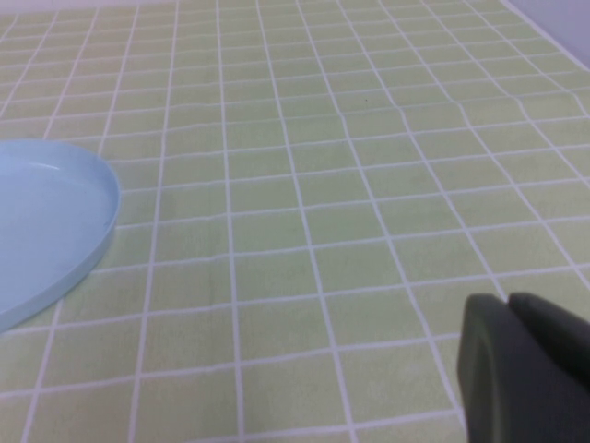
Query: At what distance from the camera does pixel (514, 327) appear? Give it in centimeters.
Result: 9.7
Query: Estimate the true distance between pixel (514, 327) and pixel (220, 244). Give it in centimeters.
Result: 26.8
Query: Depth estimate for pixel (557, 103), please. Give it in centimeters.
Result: 47.6
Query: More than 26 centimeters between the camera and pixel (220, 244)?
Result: Yes.
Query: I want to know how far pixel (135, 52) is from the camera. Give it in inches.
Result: 22.8
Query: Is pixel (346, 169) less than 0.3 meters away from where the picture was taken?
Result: No.
